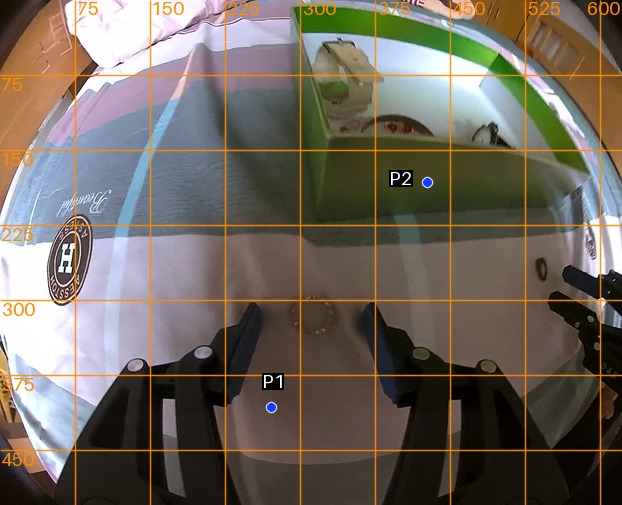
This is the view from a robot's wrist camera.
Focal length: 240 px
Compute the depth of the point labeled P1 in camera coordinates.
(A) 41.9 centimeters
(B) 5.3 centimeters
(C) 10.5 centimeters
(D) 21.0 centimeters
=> C
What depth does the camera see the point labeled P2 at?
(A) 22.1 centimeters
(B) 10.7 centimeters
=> B
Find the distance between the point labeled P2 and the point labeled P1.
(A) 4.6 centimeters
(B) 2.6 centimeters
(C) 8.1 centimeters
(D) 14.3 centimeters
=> D
